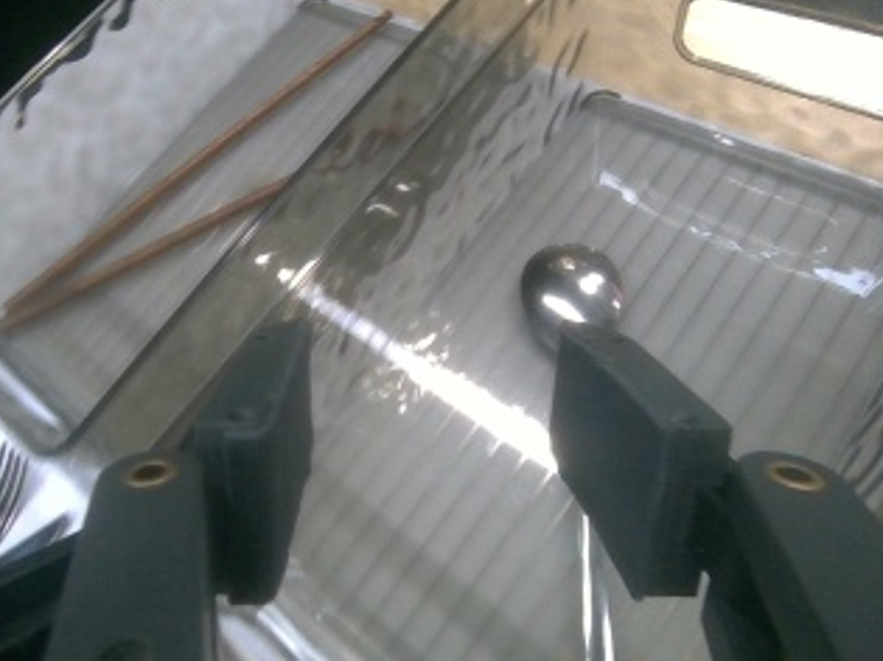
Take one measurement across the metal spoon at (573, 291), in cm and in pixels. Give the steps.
Actual size ≈ 3.7 cm
Edge pixels: (526, 314), (614, 272)
Apparent size = sqrt((614 - 526)^2 + (314 - 272)^2) = 98 px
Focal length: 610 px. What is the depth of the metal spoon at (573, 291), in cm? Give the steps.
Distance = focal length * actual size / apparent size = 610 * 3.7 / 98 = 23.0 cm
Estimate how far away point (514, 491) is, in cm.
21.1
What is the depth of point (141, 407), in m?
0.182
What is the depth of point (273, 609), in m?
0.213
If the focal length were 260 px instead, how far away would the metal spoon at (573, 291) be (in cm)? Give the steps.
Distance = focal length * actual size / apparent size = 260 * 3.7 / 98 = 9.8 cm
